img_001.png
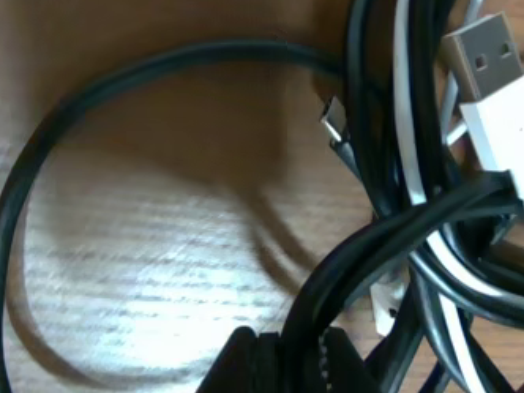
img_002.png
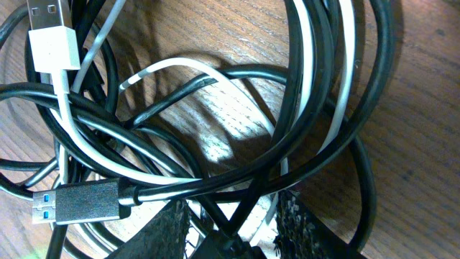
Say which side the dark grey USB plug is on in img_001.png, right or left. Right
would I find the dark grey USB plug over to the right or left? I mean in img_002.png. Left
